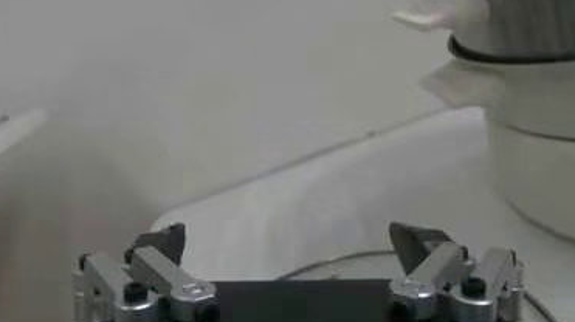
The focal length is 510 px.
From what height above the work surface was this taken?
approx. 0.252 m
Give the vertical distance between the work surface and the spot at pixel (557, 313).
approx. 0.000 m
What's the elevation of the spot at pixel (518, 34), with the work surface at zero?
approx. 0.162 m
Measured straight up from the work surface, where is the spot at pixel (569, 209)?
approx. 0.035 m
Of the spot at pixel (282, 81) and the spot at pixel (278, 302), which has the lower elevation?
the spot at pixel (282, 81)
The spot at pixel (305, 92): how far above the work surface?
approx. 0.088 m
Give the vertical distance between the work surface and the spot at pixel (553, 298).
approx. 0.000 m
